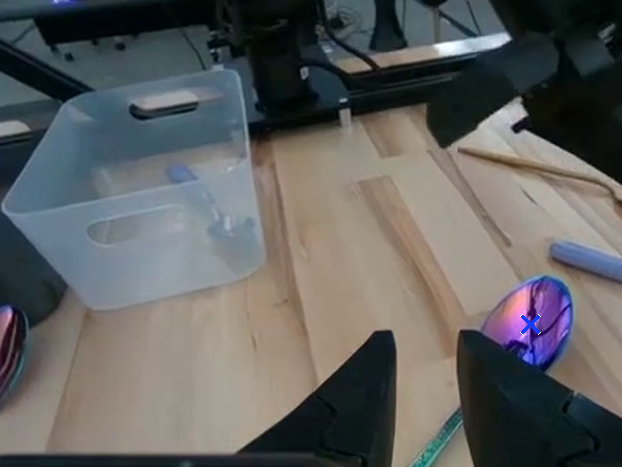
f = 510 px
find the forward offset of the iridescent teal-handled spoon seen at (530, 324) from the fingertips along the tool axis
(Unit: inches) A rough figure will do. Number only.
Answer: 5
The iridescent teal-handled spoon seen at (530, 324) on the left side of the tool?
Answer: no
